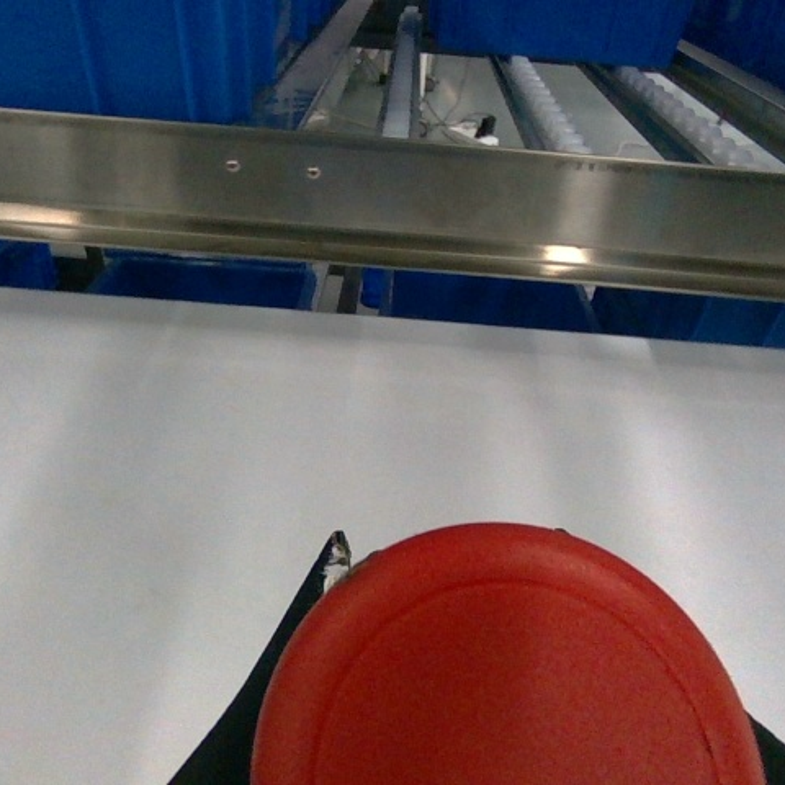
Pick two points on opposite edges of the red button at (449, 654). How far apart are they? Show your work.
Actual size ≈ 4.7 cm
Opposite edges: (282, 654), (715, 654)
Size in pixels = 715 - 282 = 433 px
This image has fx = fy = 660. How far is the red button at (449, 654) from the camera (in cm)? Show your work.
Distance from the camera = focal length * actual size / size in pixels = 660 * 4.7 / 433 = 7.2 cm
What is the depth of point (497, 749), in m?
0.067
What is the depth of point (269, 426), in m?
0.500
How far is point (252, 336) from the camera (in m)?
0.568
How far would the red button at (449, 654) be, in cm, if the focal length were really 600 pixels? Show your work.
Distance from the camera = focal length * actual size / size in pixels = 600 * 4.7 / 433 = 6.5 cm
